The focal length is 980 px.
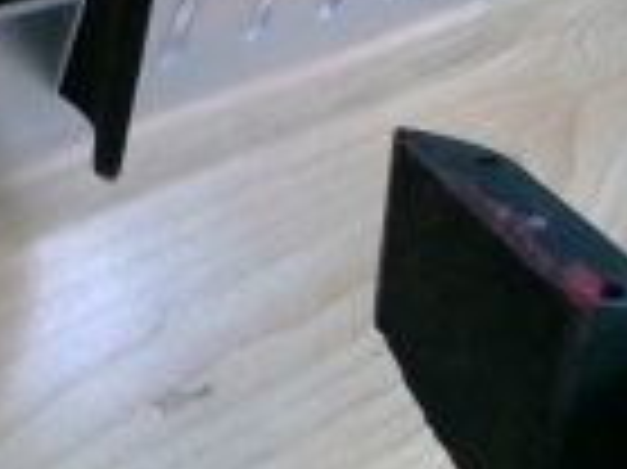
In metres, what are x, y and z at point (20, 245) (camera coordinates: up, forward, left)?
(-0.004, 0.262, 0.080)

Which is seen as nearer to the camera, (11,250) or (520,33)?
(11,250)

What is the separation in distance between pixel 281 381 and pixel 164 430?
4.1 centimetres

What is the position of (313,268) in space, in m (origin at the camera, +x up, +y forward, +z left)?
(-0.010, 0.311, 0.002)

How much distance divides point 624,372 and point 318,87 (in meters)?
0.30

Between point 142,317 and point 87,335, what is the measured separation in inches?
0.70

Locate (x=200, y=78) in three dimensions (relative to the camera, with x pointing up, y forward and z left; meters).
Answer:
(0.051, 0.321, 0.037)

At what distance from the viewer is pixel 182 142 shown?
1.043 ft

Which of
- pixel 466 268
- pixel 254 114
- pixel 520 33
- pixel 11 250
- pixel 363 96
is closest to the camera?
pixel 466 268

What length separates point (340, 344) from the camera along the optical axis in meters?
0.30

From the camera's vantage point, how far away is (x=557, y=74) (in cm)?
45.2

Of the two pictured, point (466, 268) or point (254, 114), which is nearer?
point (466, 268)

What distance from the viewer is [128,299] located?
10.60 inches

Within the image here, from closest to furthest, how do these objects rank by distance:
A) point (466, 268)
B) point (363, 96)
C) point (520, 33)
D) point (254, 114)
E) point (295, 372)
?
point (466, 268) → point (295, 372) → point (254, 114) → point (363, 96) → point (520, 33)

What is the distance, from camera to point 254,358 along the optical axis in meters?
0.28

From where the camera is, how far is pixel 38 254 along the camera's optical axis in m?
0.26

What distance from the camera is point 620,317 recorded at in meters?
0.08

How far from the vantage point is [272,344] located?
0.935ft

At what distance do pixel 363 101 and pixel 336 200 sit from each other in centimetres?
5.8

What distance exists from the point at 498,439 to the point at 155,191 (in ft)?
0.72

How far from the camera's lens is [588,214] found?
396mm

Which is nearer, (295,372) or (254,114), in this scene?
(295,372)
